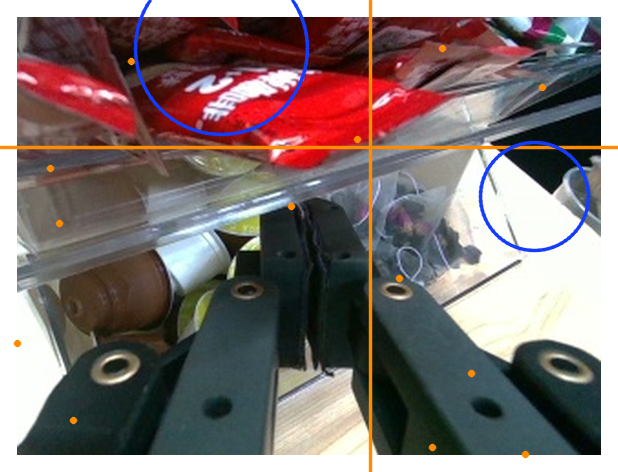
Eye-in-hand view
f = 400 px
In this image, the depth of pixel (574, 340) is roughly 13.3 in.
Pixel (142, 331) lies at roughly 6.8 in from the camera.
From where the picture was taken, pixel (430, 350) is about 2.4 in away.
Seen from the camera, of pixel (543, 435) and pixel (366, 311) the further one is pixel (366, 311).
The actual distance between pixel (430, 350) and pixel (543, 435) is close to 0.7 in.
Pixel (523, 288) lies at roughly 14.1 in from the camera.
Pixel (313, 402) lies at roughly 9.8 in from the camera.
